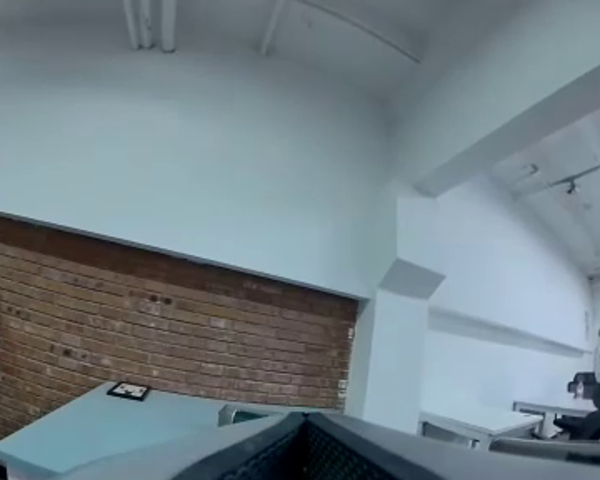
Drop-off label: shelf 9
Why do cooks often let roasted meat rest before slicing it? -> Resting helps the meat keep more of its juices when it is cut.
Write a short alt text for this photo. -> A tilted view of a room with tables, pale upper walls and a thick beam overhead.
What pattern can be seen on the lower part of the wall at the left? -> Rows of brown bricks
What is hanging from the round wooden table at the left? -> The table isn't round; it has straight edges.
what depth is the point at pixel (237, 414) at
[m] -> 0.67
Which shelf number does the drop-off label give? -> Shelf 9
